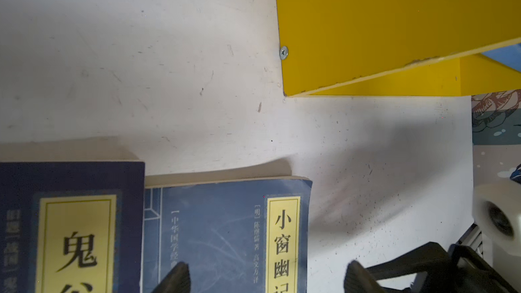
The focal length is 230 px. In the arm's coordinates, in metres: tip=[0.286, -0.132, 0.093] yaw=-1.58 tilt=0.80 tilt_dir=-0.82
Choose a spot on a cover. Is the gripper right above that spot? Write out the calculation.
Cover: pixel (233, 228)
Spot straight below the gripper: (199, 228)
Offset right in the picture ≈ 0.025 m
Offset up in the picture ≈ -0.005 m
Picture right, in the arm's axes = (cos(yaw), sin(yaw)) = (cos(-1.58), sin(-1.58)) = (-0.009, -1.000)
Picture up, in the arm's axes = (-sin(yaw), cos(yaw)) = (1.000, -0.009)
Move = offset right × picture right + offset up × picture up = 0.025 × (-0.009, -1.000) + (-0.005) × (1.000, -0.009) = (-0.005, -0.025) m
New position = tip + move = (0.286, -0.132) + (-0.005, -0.025) = (0.281, -0.157) m
Distance to move = √((-0.005)² + (-0.025)²) = 0.025 m
Lined up (within 0.02 m)? 0.025 ≥ 0.02, so no
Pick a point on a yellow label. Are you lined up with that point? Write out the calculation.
Yellow label: pixel (75, 251)
Spot straight below the gripper: (199, 228)
Offset right in the picture ≈ -0.064 m
Offset up in the picture ≈ 0.002 m
Picture right, in the arm's axes = (cos(yaw), sin(yaw)) = (cos(-1.58), sin(-1.58)) = (-0.009, -1.000)
Picture up, in the arm's axes = (-sin(yaw), cos(yaw)) = (1.000, -0.009)
Move = offset right × picture right + offset up × picture up = -0.064 × (-0.009, -1.000) + 0.002 × (1.000, -0.009) = (0.003, 0.064) m
New position = tip + move = (0.286, -0.132) + (0.003, 0.064) = (0.289, -0.068) m
Distance to move = √(0.003² + 0.064²) = 0.064 m
Lined up (within 0.02 m)? 0.064 ≥ 0.02, so no
